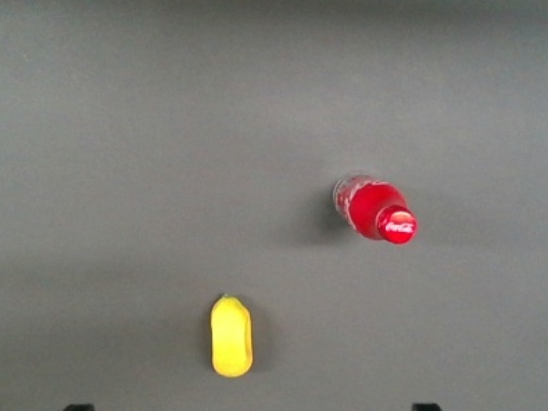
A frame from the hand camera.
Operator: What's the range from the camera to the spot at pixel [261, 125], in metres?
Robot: 0.583 metres.
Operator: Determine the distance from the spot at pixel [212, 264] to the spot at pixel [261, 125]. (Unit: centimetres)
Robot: 15.9 centimetres.
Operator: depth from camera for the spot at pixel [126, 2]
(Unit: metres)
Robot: 0.559 metres.
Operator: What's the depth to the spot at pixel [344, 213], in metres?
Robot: 0.543 metres.
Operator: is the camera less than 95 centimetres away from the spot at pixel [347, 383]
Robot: Yes.
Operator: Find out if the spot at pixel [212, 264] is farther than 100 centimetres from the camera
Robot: No.
